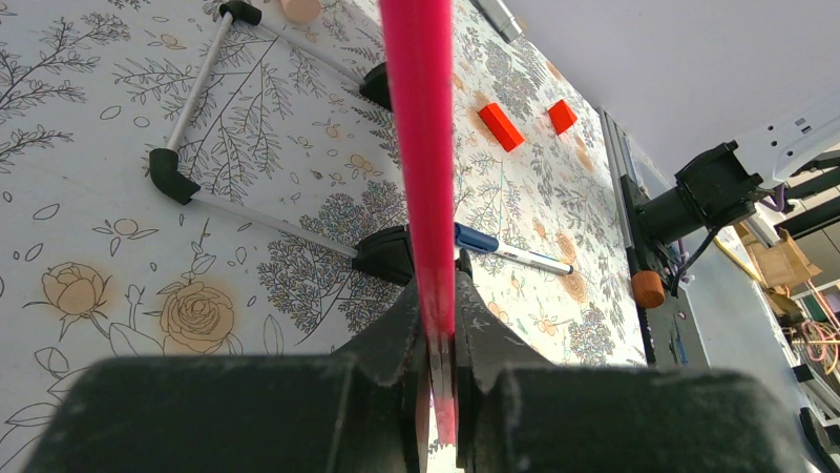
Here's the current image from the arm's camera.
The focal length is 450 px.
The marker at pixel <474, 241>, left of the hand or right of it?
right
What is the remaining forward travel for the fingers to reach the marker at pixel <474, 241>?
roughly 11.1 centimetres
